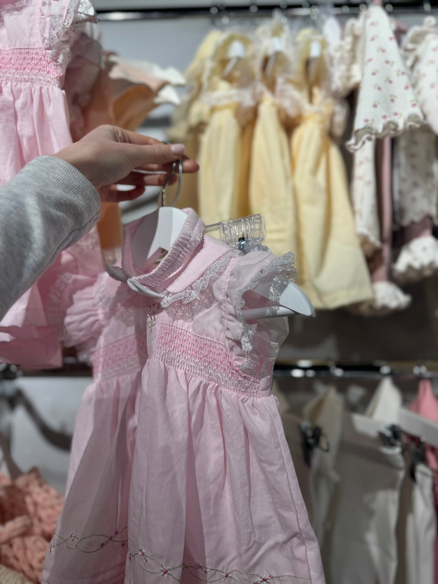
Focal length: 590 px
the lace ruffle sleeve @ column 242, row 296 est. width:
6 cm
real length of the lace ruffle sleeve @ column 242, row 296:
12 cm
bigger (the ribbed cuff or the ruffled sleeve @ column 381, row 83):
The ruffled sleeve
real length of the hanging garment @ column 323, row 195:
46 cm
